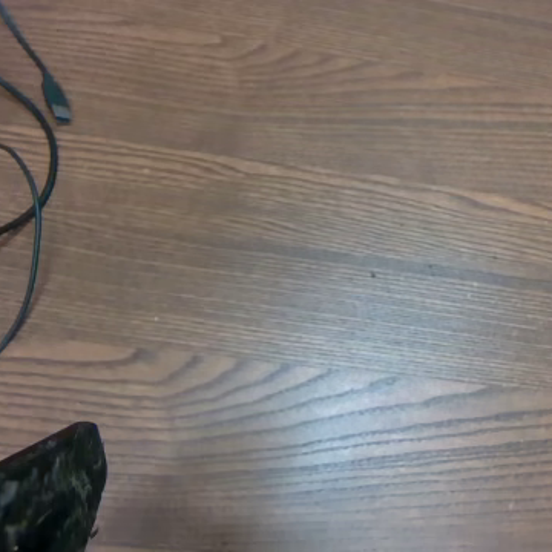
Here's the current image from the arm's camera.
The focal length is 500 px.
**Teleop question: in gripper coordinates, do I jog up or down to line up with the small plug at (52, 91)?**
Up.

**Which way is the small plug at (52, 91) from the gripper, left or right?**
Left.

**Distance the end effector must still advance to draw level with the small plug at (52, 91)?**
343 millimeters.

